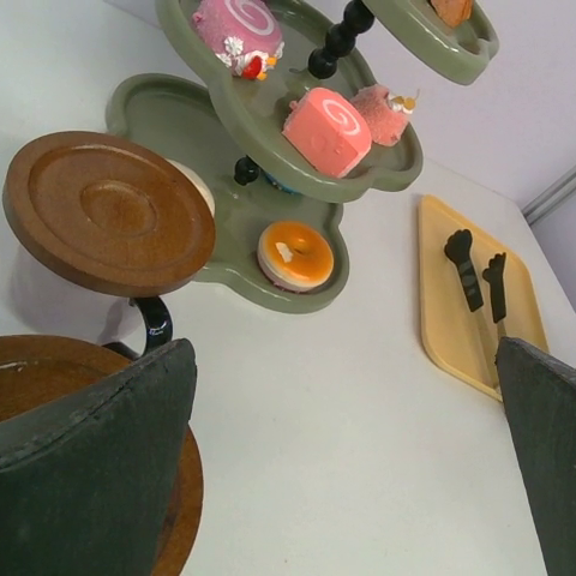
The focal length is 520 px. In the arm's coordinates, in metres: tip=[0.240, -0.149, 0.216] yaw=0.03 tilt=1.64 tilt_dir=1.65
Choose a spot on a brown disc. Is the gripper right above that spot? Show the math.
Brown disc: at (107, 210)
Going straight down, the gripper lands at: (114, 549)
Offset right in the image ≈ -0.077 m
Offset up in the image ≈ 0.135 m
Image right, in the arm's axes = (cos(yaw), sin(yaw)) = (cos(0.03), sin(0.03)) = (1.000, 0.030)
Image up, in the arm's axes = (-sin(yaw), cos(yaw)) = (-0.030, 1.000)
Move = offset right * image right + offset up * image up = -0.077 * (1.000, 0.030) + 0.135 * (-0.030, 1.000) = (-0.081, 0.133) m
Goal = tip + move = (0.240, -0.149) + (-0.081, 0.133) = (0.159, -0.016) m
Length of the move = sqrt((-0.081)^2 + 0.133^2) = 0.156 m
Lined up (within 0.02 m)? 0.156 >= 0.02, so no
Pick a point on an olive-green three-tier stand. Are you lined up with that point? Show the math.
Olive-green three-tier stand: at (163, 107)
Going straight down, the gripper lands at: (114, 549)
Offset right in the image ≈ -0.080 m (measured in the arm's xy plane; from this camera angle, the point appears right of the landing spot)
Offset up in the image ≈ 0.387 m
Image right, in the arm's axes = (cos(yaw), sin(yaw)) = (cos(0.03), sin(0.03)) = (1.000, 0.030)
Image up, in the arm's axes = (-sin(yaw), cos(yaw)) = (-0.030, 1.000)
Move = offset right * image right + offset up * image up = -0.080 * (1.000, 0.030) + 0.387 * (-0.030, 1.000) = (-0.092, 0.385) m
Goal = tip + move = (0.240, -0.149) + (-0.092, 0.385) = (0.148, 0.236) m
Length of the move = sqrt((-0.092)^2 + 0.385^2) = 0.396 m
Lined up (within 0.02 m)? 0.396 >= 0.02, so no
